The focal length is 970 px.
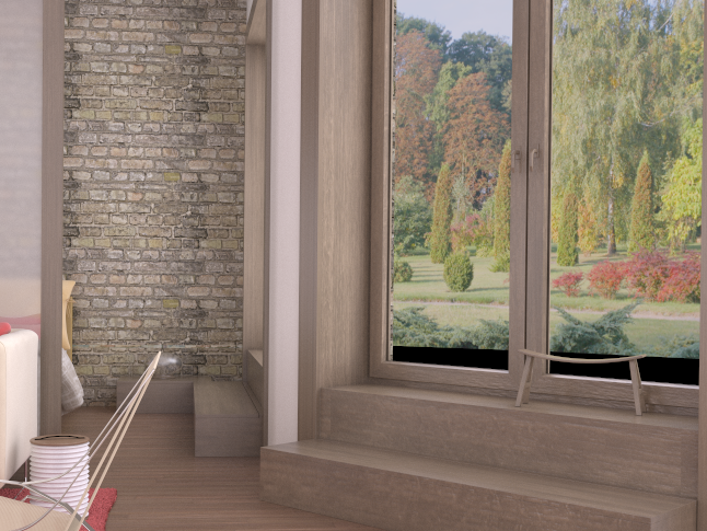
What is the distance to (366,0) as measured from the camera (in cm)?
493

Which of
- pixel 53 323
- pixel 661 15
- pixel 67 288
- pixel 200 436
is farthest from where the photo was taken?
pixel 67 288

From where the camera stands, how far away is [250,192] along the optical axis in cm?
725

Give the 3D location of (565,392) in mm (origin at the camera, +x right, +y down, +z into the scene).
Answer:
(901, 544, 4226)

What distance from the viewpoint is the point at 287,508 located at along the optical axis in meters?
4.20

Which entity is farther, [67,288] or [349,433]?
[67,288]

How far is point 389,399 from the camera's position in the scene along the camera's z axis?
4390mm

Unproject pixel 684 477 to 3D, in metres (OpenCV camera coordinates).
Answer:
(1.17, 0.76, 3.54)

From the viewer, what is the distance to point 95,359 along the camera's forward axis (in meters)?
7.46

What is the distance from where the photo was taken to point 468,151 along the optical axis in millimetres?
4584

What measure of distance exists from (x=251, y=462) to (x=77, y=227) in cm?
305

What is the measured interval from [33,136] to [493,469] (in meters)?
2.69

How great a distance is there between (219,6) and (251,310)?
2.44 meters

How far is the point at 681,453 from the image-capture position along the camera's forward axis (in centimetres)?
355

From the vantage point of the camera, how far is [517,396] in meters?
4.08

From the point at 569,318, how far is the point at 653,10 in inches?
51.0

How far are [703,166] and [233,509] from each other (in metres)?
2.32

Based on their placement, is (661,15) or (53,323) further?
(53,323)

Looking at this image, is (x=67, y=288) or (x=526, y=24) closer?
(x=526, y=24)

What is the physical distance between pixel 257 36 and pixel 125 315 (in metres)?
2.37

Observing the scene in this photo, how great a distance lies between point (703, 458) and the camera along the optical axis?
3.47 meters

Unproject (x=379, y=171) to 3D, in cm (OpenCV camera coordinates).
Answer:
(13, -47, 490)

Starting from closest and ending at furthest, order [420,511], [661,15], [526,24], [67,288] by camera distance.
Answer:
[420,511]
[661,15]
[526,24]
[67,288]
